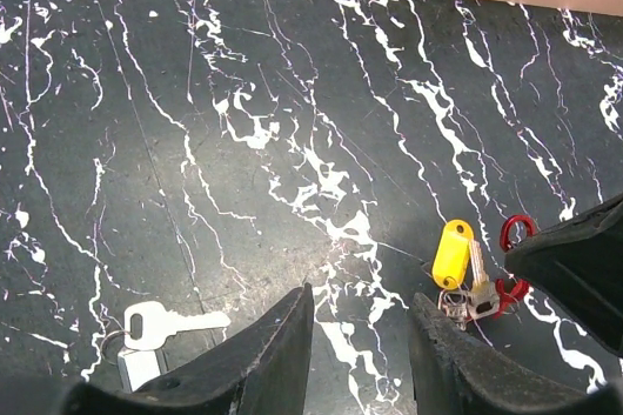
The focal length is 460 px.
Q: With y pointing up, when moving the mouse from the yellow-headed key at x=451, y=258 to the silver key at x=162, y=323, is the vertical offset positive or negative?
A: Negative.
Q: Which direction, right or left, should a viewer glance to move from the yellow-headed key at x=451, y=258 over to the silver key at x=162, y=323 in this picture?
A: Left.
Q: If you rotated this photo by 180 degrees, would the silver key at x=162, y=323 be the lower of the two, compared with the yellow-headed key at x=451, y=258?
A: No.
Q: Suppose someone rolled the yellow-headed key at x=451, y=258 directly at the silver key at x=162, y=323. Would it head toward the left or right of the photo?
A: Left.
